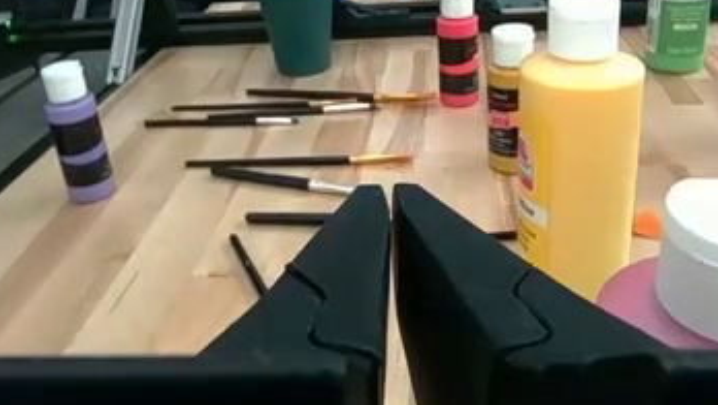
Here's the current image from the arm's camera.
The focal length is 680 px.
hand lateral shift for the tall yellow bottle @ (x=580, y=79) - right by 8.3 centimeters
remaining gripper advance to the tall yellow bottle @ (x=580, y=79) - 15.1 centimeters
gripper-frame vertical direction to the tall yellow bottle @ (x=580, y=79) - down
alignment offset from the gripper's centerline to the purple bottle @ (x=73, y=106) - left by 19.2 centimeters, down by 10.4 centimeters
